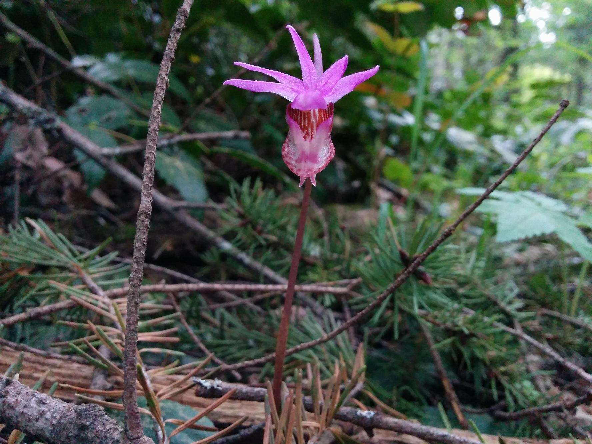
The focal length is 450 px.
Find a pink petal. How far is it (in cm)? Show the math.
Position in the image: (308, 142)
Endpoints: (303, 183), (312, 109)
Span in the image = √((312 − 303)² + (183 − 109)²) = 75 px
True span ≈ 1.5 cm
Depth = focal length × true span ÷ span in the image = 450 × 1.5 ÷ 75 = 9.0 cm
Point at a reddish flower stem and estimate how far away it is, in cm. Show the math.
Position in the image: (290, 296)
Endpoints: (276, 404), (308, 180)
Span in the image = √((308 − 276)² + (404 − 180)²) = 226 px
True span ≈ 5.4 cm
Depth = focal length × true span ÷ span in the image = 450 × 5.4 ÷ 226 = 10.8 cm
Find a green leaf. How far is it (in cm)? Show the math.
Position in the image: (96, 129)
Endpoints: (87, 191), (102, 95)
Span in the image = √((102 − 87)² + (191 − 95)²) = 97 px
True span ≈ 4.7 cm
Depth = focal length × true span ÷ span in the image = 450 × 4.7 ÷ 97 = 21.8 cm
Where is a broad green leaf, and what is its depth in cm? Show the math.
Position in the image: (132, 71)
Endpoints: (84, 61), (188, 92)
Span in the image = √((188 − 84)² + (92 − 61)²) = 109 px
True span ≈ 5.8 cm
Depth = focal length × true span ÷ span in the image = 450 × 5.8 ÷ 109 = 23.9 cm
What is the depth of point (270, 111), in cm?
33.1
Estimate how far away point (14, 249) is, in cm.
14.7
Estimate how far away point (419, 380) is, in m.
0.15
